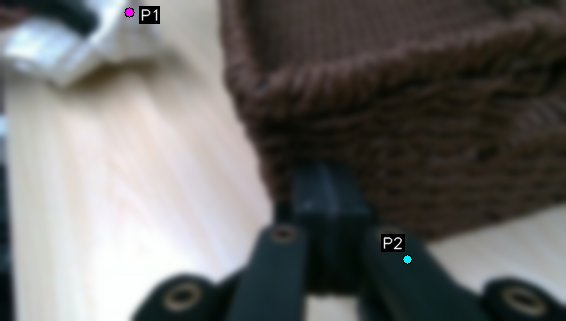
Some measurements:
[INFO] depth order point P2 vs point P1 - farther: point P1
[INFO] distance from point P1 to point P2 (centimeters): 27.4
